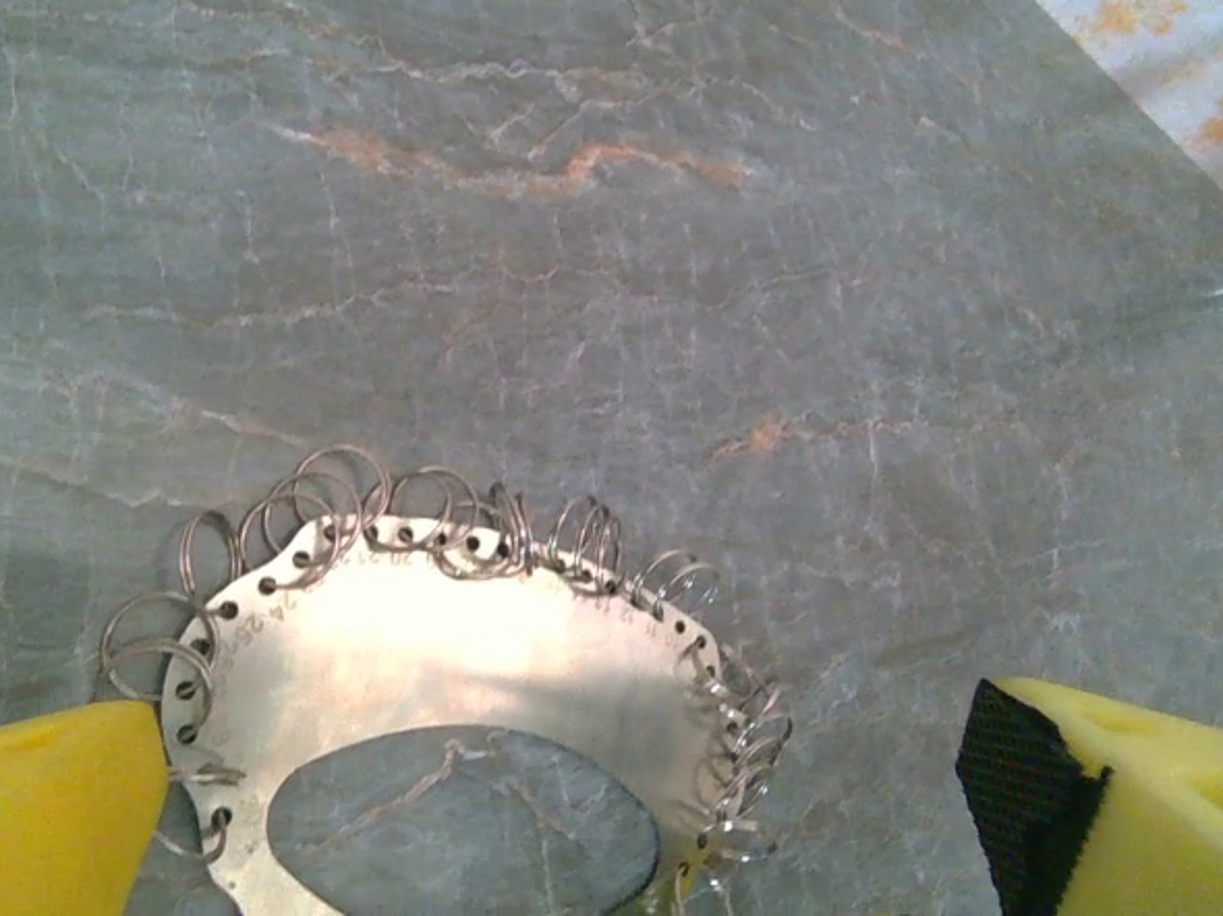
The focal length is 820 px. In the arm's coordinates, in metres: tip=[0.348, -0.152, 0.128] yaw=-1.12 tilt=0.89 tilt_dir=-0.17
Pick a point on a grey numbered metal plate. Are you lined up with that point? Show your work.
Grey numbered metal plate: at (390, 645)
Where the gripper would land if lowered straight down: (275, 671)
Gap right in the picture ~ 0.028 m
Gap up in the picture ~ 0.005 m
Picture right, in the arm's axes = (cos(yaw), sin(yaw)) = (cos(-1.12), sin(-1.12)) = (0.436, -0.900)
Picture up, in the arm's axes = (-sin(yaw), cos(yaw)) = (0.900, 0.436)
Move = gap right * picture right + gap up * picture up = 0.028 * (0.436, -0.900) + 0.005 * (0.900, 0.436) = (0.017, -0.023) m
Goal = tip + move = (0.348, -0.152) + (0.017, -0.023) = (0.365, -0.175) m
Length of the move = sqrt(0.017**2 + (-0.023)**2) = 0.029 m
Lined up (within 0.02 m)? 0.029 >= 0.02, so no
